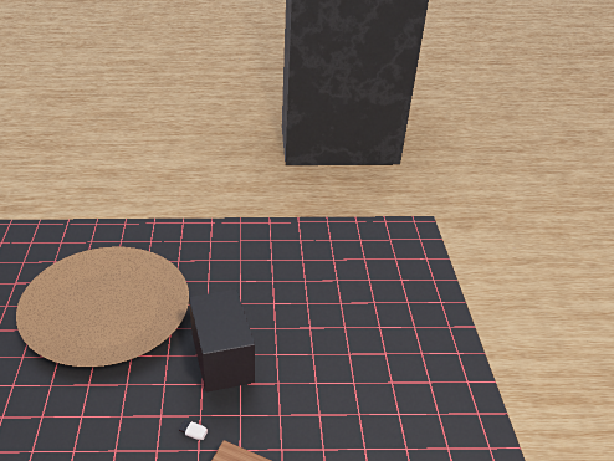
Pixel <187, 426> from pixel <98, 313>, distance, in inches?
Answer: approximately 8.9 in
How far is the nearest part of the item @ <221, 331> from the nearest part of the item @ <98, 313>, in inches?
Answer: approximately 0.6 in
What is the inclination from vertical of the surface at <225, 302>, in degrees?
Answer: approximately 90°
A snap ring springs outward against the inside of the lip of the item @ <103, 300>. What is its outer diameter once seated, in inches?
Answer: approximately 8.9 in
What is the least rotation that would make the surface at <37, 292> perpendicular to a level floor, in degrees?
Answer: approximately 71°
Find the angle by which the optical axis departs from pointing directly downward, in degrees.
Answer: approximately 52°
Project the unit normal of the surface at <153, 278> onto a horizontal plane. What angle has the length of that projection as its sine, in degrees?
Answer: approximately 15°
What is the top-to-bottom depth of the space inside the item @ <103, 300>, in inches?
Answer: approximately 0.5 in
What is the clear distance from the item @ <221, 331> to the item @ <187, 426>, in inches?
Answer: approximately 1.9 in
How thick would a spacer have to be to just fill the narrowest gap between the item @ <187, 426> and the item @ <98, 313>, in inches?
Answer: approximately 4.2 in
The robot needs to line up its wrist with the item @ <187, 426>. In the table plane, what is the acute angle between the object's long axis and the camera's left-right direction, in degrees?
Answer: approximately 20°
